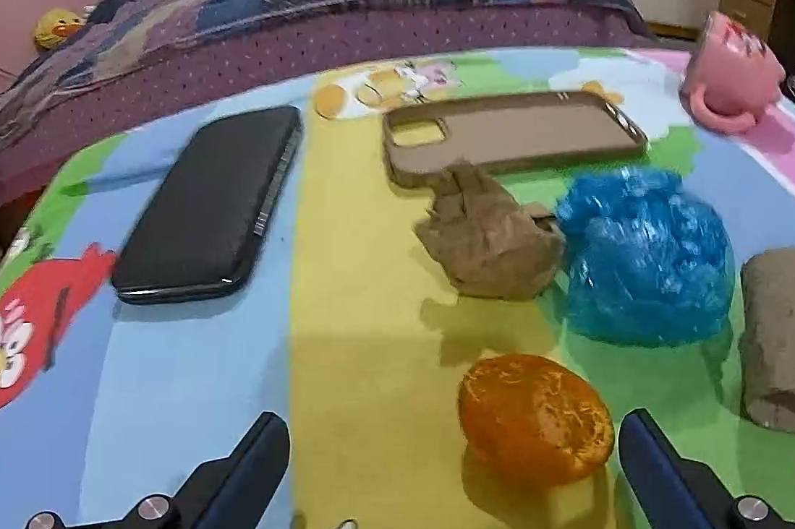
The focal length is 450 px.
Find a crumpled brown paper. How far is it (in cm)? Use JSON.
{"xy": [490, 239], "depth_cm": 15.0}
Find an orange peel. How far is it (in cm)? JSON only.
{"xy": [535, 427], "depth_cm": 10.8}
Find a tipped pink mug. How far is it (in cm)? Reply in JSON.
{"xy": [729, 73], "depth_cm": 24.6}
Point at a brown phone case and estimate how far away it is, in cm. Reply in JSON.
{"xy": [513, 134], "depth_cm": 24.6}
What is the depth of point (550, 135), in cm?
24.4
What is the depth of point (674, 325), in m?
0.131
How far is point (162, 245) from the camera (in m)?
0.184
